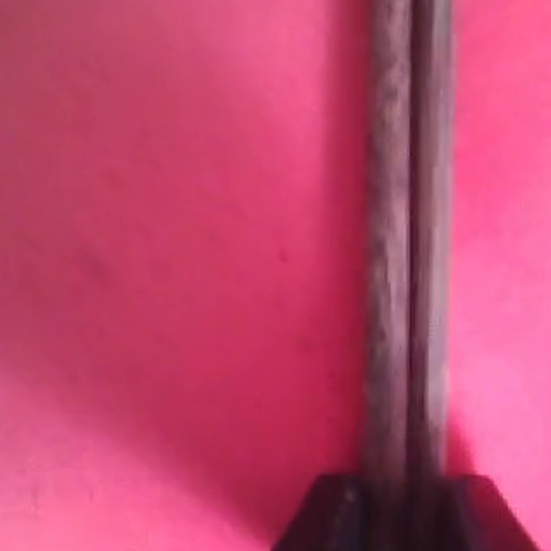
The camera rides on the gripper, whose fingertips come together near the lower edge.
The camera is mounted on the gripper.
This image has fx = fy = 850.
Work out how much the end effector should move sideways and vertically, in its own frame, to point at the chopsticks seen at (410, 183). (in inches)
0.1 inches to the right, 1.9 inches up
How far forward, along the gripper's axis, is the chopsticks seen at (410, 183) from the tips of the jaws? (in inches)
0.4 inches
